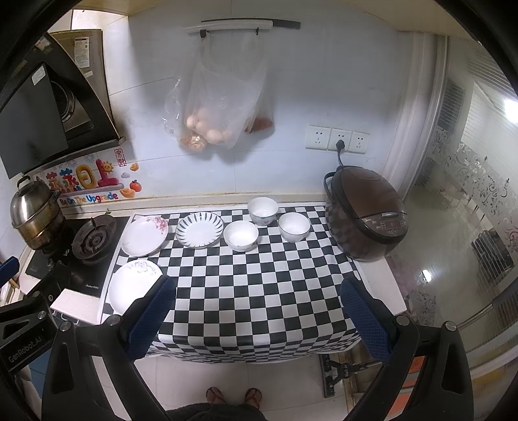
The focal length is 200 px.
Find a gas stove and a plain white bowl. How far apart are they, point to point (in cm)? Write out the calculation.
Gas stove: pixel (96, 234), depth ~ 66.1 cm
Plain white bowl: pixel (294, 225), depth ~ 71.4 cm
Gap in the image plane ~ 84.1 cm
Depth gap = 71.4 - 66.1 = 5.3 cm
Total distance = sqrt(gap in the image plane**2 + depth gap**2) = sqrt(84.1**2 + 5.3**2) = 84.3 cm
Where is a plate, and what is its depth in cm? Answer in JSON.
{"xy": [198, 230], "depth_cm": 74.3}
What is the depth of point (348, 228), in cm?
56.3
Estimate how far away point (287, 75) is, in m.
0.511
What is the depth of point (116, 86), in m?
0.448
